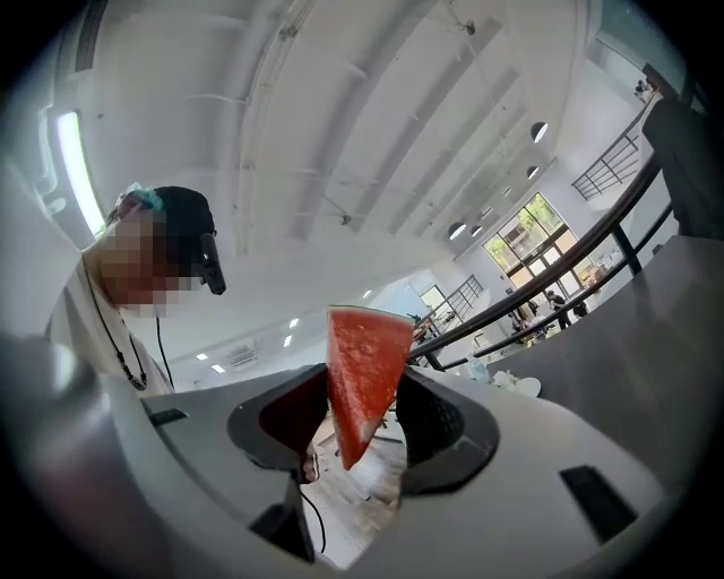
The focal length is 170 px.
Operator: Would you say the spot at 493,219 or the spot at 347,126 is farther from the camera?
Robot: spot at 493,219
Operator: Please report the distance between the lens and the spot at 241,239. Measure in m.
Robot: 2.17
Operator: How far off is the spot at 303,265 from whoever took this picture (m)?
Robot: 3.12
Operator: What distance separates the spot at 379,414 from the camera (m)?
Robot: 0.06
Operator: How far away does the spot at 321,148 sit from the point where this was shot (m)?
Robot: 1.99
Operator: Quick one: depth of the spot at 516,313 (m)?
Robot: 5.56
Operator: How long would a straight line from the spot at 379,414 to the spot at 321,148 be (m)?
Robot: 2.80
